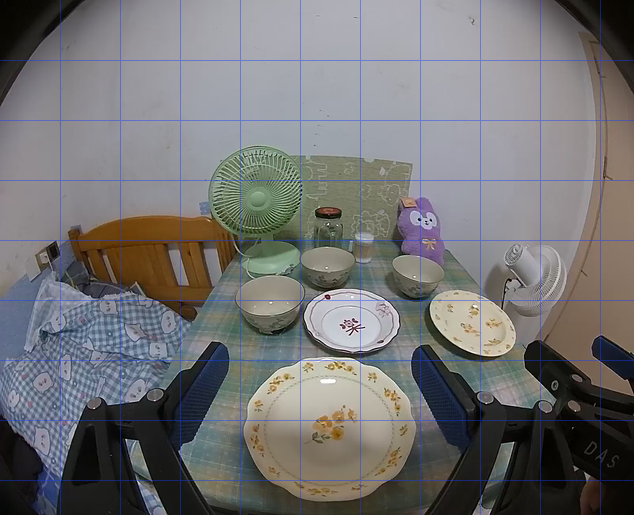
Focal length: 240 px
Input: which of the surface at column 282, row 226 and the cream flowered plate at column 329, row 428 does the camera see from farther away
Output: The surface at column 282, row 226
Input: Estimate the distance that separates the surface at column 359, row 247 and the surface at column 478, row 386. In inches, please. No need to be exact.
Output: 18 inches
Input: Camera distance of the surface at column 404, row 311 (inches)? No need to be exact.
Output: 19 inches
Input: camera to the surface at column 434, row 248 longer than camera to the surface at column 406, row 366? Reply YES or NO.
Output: YES
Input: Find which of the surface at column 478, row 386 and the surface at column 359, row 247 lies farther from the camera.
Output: The surface at column 359, row 247
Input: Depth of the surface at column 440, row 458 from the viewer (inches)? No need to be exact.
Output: 9 inches
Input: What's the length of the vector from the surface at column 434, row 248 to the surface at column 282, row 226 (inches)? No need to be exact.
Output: 17 inches
